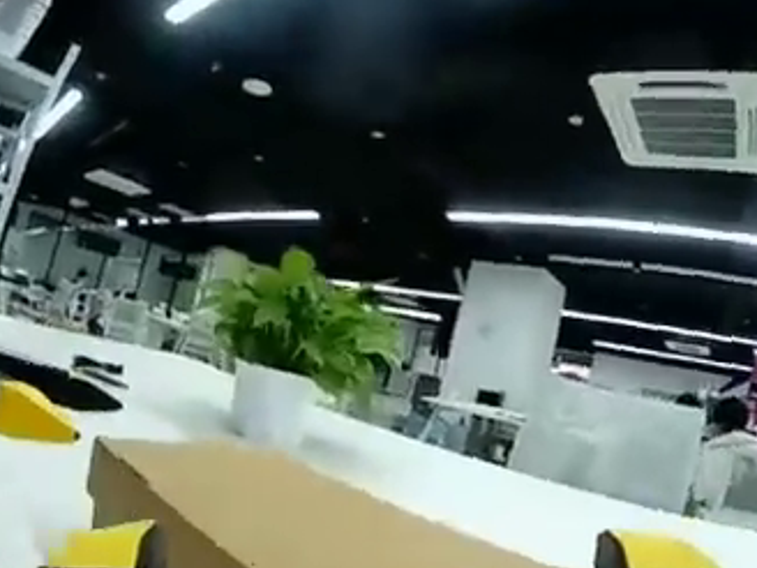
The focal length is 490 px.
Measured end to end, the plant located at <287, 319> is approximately 11 in.
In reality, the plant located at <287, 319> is 7 in wide.
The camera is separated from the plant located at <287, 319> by 30 in.
